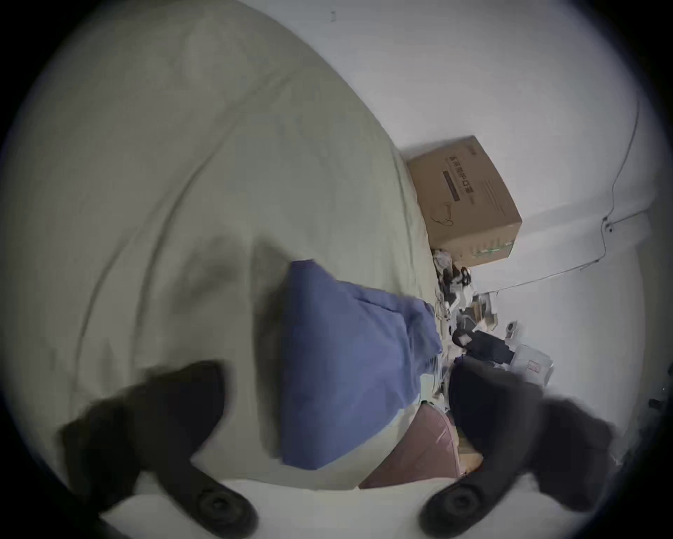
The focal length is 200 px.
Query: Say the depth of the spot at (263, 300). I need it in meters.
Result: It's roughly 0.141 m from the lens.
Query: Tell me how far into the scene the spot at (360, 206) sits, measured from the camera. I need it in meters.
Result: Roughly 0.321 m.
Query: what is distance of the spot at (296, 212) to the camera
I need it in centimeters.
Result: I'd estimate 19.1 cm.
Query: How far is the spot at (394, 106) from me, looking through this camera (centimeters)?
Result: Around 73.0 cm.
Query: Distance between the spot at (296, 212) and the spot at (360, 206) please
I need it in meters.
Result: Best guess: 0.161 m.
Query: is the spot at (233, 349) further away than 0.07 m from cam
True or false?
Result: true
